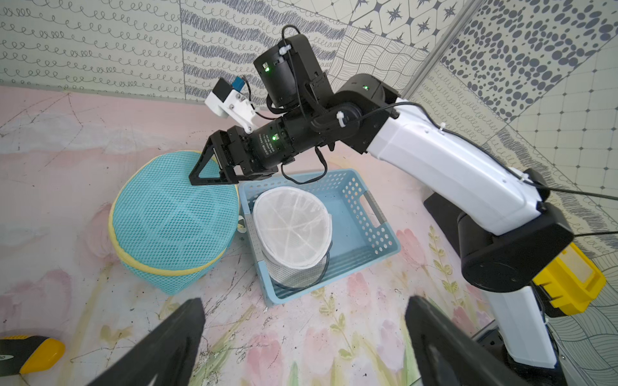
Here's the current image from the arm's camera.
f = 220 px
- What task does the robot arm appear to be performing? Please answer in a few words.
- Handling a blue mesh-like item near a container
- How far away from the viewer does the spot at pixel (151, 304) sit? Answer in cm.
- 32.9 cm
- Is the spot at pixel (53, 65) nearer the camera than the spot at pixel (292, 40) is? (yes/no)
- no
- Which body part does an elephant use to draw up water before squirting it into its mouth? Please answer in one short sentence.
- An elephant uses its trunk to draw up water.
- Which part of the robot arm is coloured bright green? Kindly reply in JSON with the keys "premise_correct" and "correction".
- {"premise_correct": false, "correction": "No part of the robot arm is bright green; the arm is mainly white and black."}
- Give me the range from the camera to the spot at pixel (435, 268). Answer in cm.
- 57.2 cm
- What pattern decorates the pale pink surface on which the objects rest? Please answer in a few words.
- Flowers and leafy stems
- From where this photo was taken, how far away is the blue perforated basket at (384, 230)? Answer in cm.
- 48.4 cm
